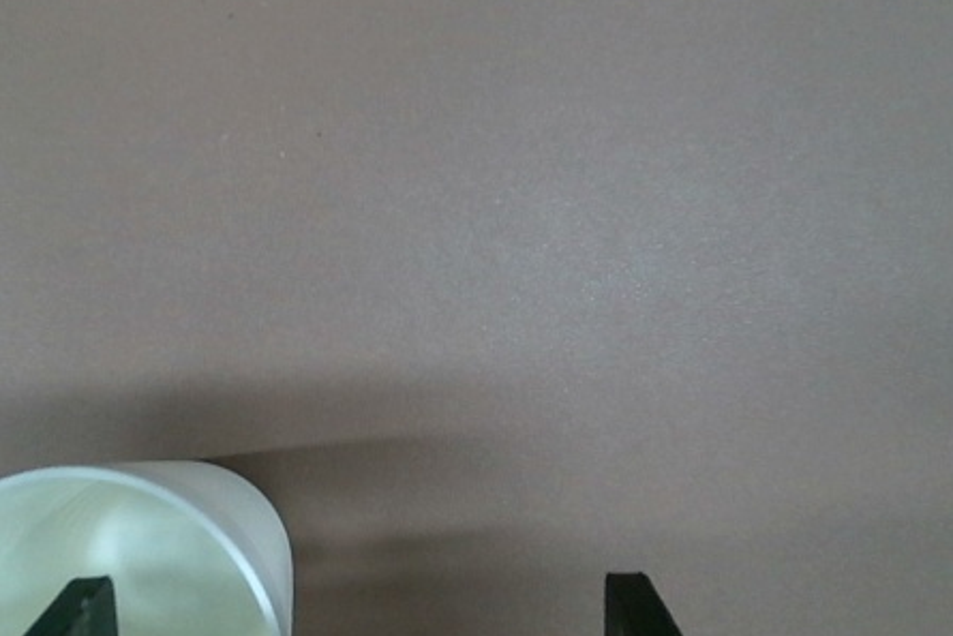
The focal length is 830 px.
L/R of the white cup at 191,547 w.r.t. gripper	left
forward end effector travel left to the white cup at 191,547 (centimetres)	5
